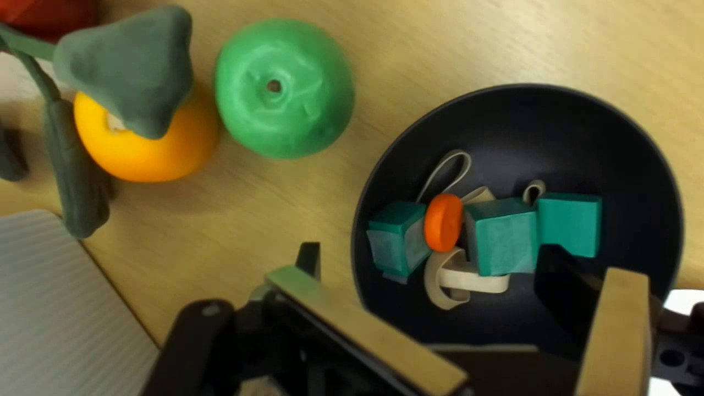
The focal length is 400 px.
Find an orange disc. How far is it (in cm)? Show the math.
Location: (443, 223)
Opposite edges: (436, 251), (450, 194)
Size in pixels = sqrt((450 - 436)^2 + (251 - 194)^2) = 59 px
Real size: about 3.7 cm
Distance = focal length * real size / size in pixels = 400 * 3.7 / 59 = 25.1 cm
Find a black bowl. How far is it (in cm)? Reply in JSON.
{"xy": [545, 126], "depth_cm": 24.1}
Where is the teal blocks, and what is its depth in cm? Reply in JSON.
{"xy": [570, 223], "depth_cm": 24.3}
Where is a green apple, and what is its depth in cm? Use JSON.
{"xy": [285, 88], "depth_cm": 19.7}
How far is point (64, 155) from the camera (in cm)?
22.6
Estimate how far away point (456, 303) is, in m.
0.274
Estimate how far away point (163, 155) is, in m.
0.228
